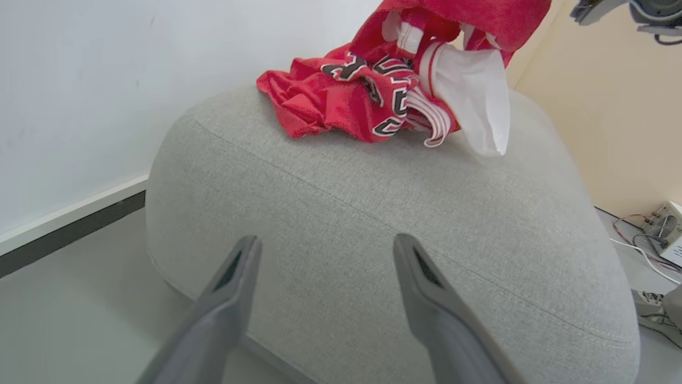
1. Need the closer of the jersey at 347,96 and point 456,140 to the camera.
The jersey at 347,96
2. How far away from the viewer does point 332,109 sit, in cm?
~32.4 centimeters
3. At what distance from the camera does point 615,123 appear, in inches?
~48.1 inches
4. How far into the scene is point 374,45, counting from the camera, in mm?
~343 millimeters
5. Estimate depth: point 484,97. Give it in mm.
~344 millimeters
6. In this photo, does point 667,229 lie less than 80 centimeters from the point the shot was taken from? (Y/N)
N
